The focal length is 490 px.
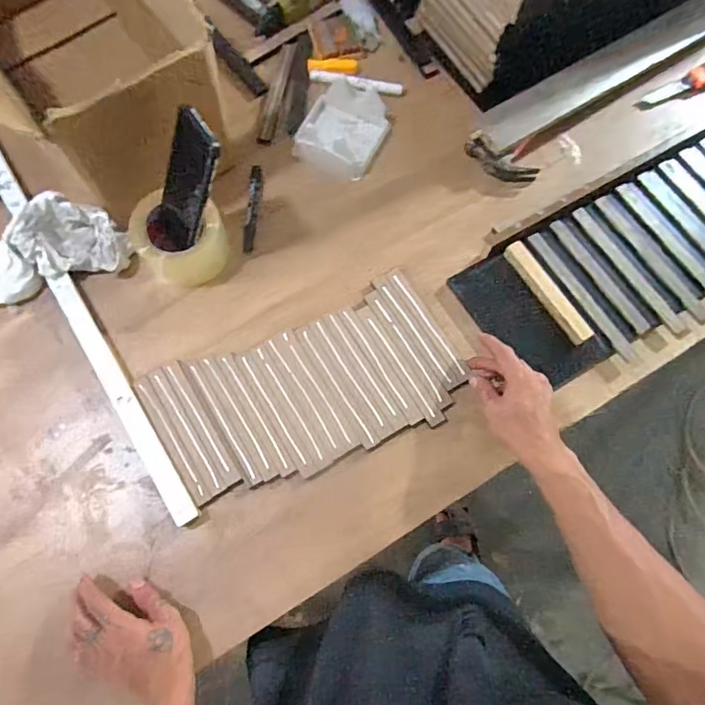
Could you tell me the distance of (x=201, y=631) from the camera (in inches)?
19.53

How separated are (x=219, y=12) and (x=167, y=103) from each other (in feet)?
1.039

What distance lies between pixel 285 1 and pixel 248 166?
0.296m

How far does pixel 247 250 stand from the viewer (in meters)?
0.680

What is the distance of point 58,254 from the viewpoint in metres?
0.626

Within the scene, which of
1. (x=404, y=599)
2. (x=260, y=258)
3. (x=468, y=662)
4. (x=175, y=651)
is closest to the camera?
(x=468, y=662)

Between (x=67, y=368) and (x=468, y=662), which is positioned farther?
(x=67, y=368)

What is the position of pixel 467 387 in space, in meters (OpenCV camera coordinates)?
(0.139, 0.045, 0.592)

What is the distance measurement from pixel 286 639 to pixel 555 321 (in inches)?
19.25

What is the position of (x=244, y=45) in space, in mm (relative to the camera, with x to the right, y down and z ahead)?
(-165, -462, 786)

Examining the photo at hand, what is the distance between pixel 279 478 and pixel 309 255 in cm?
30.5

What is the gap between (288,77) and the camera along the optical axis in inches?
30.23

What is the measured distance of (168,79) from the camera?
551mm

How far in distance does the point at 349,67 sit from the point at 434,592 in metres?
0.741

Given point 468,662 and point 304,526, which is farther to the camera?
point 304,526

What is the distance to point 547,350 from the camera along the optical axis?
2.029 feet

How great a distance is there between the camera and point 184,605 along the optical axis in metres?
0.506

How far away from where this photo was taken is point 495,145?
697mm

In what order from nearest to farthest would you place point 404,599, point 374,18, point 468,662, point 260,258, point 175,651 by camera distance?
point 468,662, point 175,651, point 404,599, point 260,258, point 374,18

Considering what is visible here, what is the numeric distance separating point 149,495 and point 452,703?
1.333ft

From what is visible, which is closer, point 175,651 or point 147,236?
point 175,651

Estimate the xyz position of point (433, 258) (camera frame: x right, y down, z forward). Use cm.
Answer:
(10.6, -12.1, 66.4)

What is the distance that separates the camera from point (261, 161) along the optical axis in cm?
70.9
